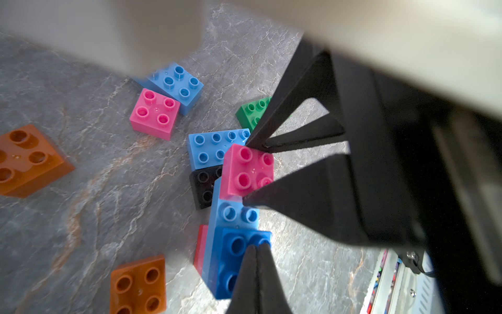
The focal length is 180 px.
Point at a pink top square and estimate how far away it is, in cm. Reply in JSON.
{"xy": [248, 165], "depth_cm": 10.9}
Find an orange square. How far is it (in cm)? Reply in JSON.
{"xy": [138, 278], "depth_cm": 12.0}
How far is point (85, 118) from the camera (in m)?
0.147
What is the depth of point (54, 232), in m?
0.122
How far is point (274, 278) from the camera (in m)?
0.069
